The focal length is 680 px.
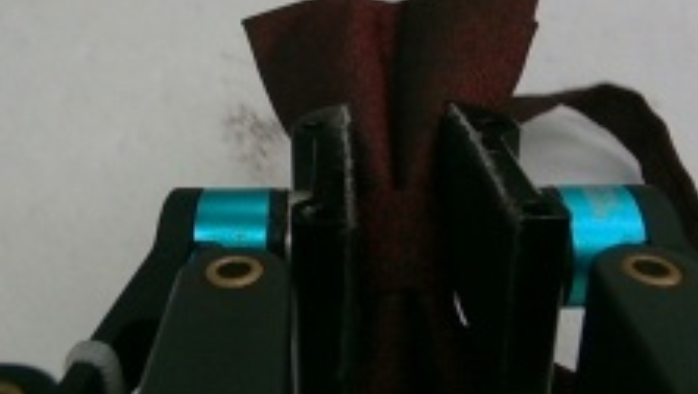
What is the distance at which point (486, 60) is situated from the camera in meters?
0.132

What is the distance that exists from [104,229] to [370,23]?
0.084 meters

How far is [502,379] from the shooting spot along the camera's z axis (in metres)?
0.084

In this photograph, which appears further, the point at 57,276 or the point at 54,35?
the point at 54,35

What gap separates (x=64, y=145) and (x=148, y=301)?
5.00 inches

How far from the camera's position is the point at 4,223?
0.170 meters

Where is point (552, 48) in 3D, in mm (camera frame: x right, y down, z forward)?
(63, -46, 209)

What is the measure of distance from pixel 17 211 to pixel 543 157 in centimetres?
13.7

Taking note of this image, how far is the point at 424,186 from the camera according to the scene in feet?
0.363

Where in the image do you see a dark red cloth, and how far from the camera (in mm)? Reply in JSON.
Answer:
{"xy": [395, 57], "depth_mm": 137}

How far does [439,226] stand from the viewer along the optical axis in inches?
4.17

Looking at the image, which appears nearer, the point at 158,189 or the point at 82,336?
the point at 82,336

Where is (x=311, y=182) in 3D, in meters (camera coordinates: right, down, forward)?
(-0.005, -0.002, 0.088)

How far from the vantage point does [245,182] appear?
177 millimetres

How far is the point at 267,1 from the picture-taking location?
0.739 ft

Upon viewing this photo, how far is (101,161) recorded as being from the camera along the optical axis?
182 mm

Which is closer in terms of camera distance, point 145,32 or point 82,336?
point 82,336

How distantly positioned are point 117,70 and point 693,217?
0.164 meters
